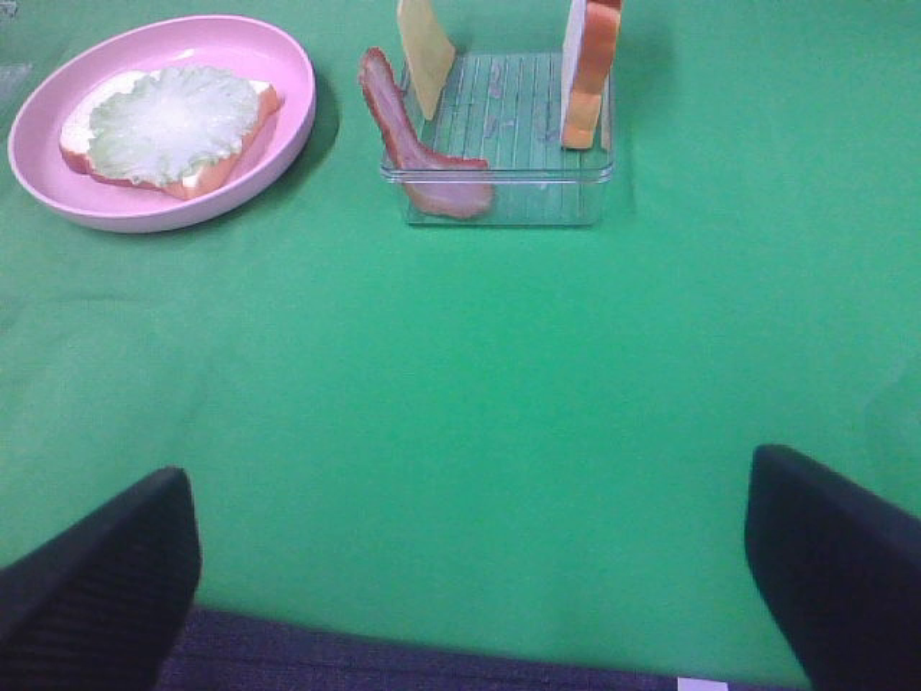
Lining up the fingers on the lettuce seen at (173, 118) means moving them 184 mm left and 25 mm up.
Looking down the gripper's axis, the fingertips are behind the lettuce seen at (173, 118) by 403 mm.
